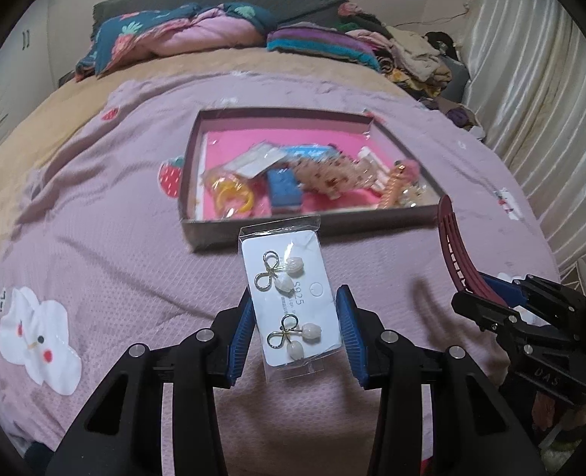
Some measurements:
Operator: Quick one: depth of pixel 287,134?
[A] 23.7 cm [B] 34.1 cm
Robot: [B]
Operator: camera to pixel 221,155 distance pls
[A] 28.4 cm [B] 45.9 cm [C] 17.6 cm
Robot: [A]
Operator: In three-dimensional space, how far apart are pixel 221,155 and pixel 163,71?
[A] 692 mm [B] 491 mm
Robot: [A]
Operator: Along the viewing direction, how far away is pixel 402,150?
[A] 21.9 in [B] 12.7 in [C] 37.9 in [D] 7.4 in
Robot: [B]
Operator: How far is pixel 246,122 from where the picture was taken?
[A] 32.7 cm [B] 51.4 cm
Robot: [A]
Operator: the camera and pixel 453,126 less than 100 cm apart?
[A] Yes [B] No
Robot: [A]
